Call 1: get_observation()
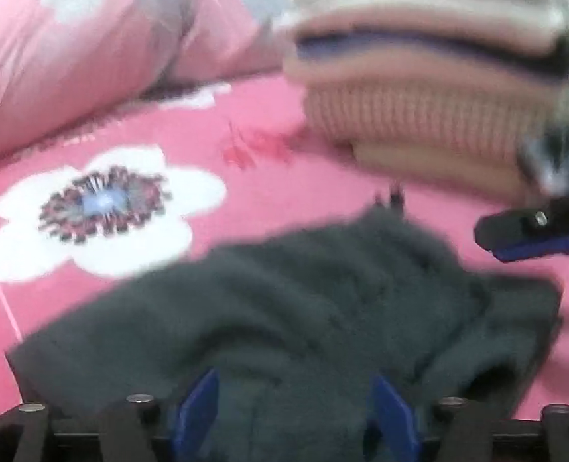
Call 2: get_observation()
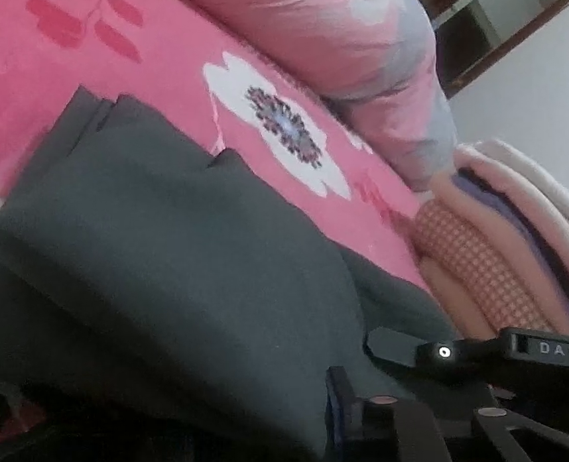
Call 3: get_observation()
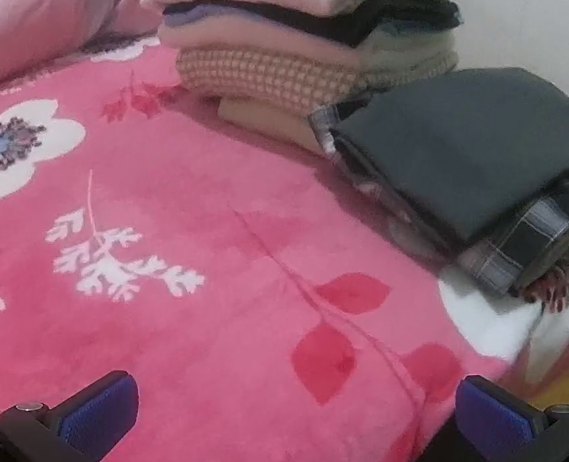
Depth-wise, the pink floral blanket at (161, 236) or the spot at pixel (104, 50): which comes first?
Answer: The pink floral blanket at (161, 236).
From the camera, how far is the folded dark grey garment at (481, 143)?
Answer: I'd say 0.371 m.
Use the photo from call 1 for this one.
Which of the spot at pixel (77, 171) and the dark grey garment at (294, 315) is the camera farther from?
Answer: The spot at pixel (77, 171) is further away.
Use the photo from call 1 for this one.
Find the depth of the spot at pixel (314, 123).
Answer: I'd say 0.582 m.
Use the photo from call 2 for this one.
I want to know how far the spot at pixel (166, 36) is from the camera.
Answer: Around 0.455 m.
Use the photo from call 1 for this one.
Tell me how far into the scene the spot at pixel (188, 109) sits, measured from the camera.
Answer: Around 0.712 m.
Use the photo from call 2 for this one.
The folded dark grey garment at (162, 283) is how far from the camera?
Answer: Approximately 0.088 m.
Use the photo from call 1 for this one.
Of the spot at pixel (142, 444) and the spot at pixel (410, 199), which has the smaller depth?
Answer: Pretty sure it's the spot at pixel (142, 444).
